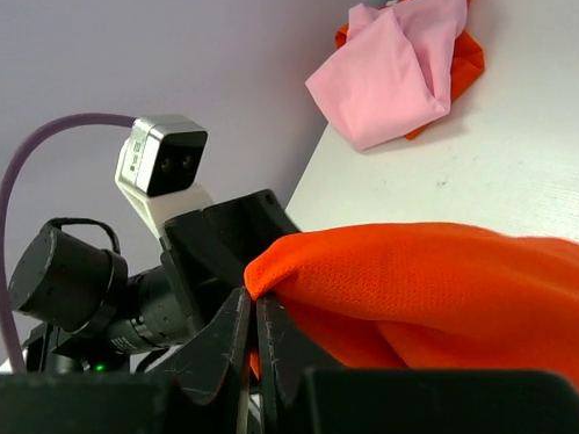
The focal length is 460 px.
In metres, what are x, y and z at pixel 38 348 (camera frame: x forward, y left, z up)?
(0.321, 0.186, -0.098)

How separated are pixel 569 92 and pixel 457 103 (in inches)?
5.33

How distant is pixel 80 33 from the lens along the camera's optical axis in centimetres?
62.4

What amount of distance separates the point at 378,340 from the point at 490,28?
1.984 feet

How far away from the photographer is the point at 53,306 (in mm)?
259

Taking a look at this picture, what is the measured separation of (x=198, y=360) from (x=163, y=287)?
199 millimetres

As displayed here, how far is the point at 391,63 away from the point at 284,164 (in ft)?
0.961

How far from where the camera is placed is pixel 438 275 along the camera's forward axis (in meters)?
0.157

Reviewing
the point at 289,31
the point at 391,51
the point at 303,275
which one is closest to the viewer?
the point at 303,275

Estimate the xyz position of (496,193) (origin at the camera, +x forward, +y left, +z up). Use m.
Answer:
(0.539, -0.234, 0.027)

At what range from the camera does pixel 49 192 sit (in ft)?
2.144

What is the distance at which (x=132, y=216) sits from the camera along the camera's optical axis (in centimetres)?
73.8

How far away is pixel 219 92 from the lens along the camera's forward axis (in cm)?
75.9

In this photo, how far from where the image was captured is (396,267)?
155 mm

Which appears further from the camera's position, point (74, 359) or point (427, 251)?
point (74, 359)

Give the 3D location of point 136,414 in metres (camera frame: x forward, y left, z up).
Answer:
(0.038, 0.013, -0.017)

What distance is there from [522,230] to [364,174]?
0.858 ft

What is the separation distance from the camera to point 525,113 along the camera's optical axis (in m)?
0.551

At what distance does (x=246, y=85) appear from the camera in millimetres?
780

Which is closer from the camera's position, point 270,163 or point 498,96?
point 498,96

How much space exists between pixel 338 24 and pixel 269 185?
0.313 metres

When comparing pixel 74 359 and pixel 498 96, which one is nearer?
pixel 74 359

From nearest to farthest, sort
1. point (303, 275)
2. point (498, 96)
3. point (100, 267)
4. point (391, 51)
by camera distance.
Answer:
1. point (303, 275)
2. point (100, 267)
3. point (498, 96)
4. point (391, 51)
